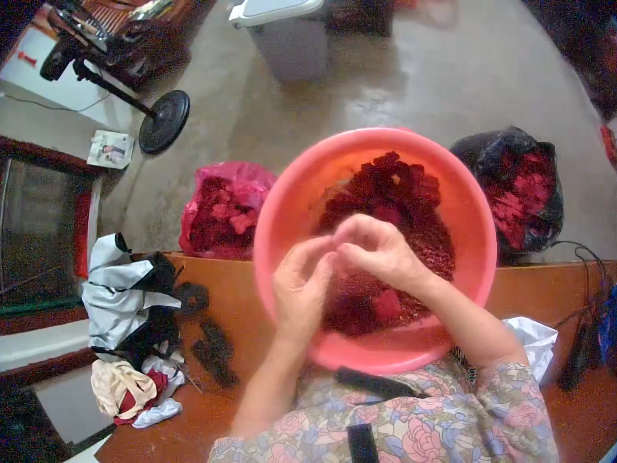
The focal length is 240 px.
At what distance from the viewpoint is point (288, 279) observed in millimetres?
254

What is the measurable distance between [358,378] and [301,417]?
9.6cm

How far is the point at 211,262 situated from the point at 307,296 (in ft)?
1.468

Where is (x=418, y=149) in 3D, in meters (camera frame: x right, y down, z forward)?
(0.164, -0.125, 0.315)

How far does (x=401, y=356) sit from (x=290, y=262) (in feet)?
0.776

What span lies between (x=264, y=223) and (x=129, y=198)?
1254 millimetres

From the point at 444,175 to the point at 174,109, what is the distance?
1276 millimetres

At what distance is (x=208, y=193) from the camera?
0.658 metres

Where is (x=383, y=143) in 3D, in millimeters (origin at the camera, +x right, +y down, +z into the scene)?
(108, -129, 316)

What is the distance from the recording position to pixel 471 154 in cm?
61.4

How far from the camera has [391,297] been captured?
1.255 feet

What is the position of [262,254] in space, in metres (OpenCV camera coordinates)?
(-0.061, 0.030, 0.310)

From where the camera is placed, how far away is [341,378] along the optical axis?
0.917 feet

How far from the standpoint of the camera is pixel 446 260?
14.01 inches

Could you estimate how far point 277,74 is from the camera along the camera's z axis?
2.946 feet

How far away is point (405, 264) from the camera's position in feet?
0.822

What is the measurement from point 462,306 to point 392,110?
2.672 ft

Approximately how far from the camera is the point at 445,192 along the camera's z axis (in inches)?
13.38
